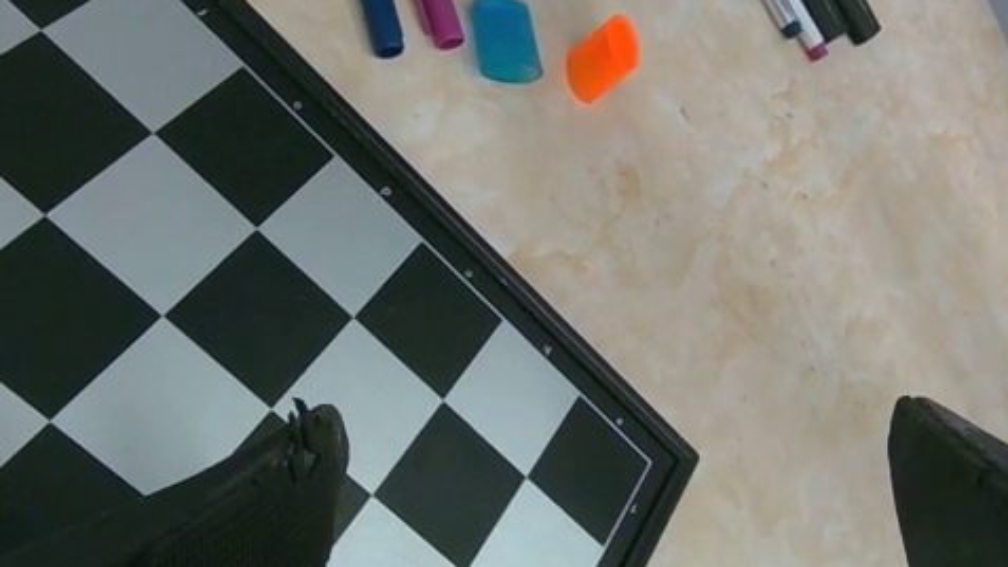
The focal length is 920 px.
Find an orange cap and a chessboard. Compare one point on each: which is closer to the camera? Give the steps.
Orange cap: pixel (605, 58), depth ≈ 37.6 cm
Chessboard: pixel (83, 240), depth ≈ 22.3 cm
Comparison: 22.3 < 37.6
Closer to the camera: chessboard
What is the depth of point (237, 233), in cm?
24.7
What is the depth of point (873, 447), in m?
0.448
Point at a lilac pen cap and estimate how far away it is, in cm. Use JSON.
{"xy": [438, 11], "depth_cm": 34.9}
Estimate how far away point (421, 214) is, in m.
0.284
